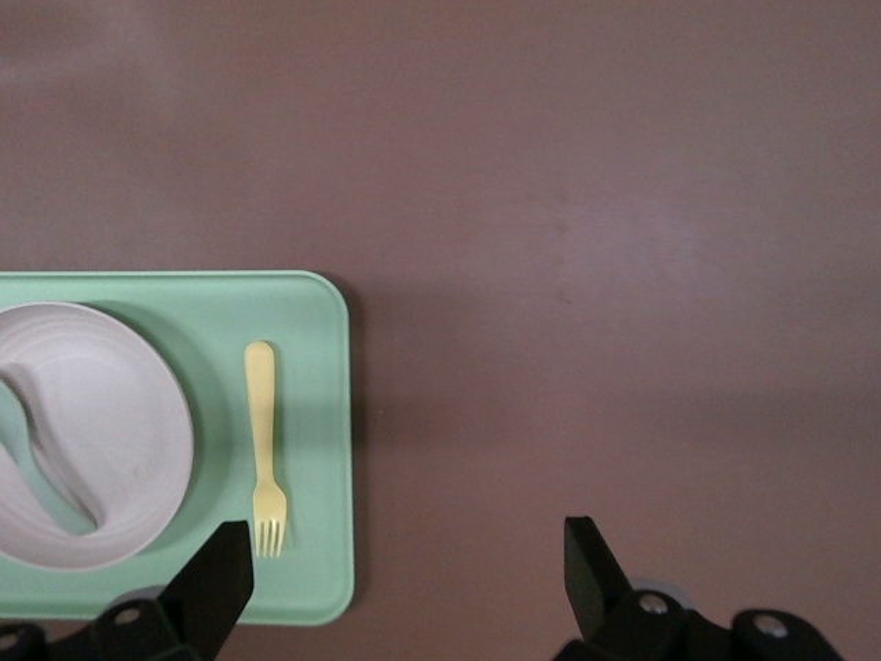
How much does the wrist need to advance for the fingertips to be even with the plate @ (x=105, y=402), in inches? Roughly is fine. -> 9in
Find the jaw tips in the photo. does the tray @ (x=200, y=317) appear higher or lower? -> higher
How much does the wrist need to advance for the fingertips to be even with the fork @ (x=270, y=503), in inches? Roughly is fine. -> 9in
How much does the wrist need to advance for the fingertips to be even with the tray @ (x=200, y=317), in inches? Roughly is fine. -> 9in
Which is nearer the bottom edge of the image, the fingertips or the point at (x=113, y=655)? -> the point at (x=113, y=655)
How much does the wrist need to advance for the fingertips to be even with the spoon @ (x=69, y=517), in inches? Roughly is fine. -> 9in
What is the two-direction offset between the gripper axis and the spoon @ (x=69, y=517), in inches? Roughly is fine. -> left 10in, then down 4in
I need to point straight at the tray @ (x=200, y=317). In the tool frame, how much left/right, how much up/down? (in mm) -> left 162mm, then up 45mm
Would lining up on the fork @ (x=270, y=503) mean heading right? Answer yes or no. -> no
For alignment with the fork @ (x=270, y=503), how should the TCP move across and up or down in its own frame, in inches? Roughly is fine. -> left 5in, then down 4in
